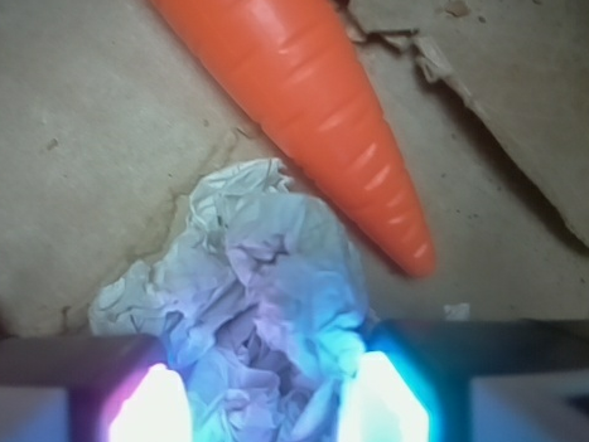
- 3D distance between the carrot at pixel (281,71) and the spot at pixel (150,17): 4 cm.
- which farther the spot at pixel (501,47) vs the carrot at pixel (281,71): The spot at pixel (501,47).
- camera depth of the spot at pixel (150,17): 9 cm.
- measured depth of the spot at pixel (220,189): 8 cm.
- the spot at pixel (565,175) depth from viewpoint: 10 cm.
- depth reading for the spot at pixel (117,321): 8 cm.
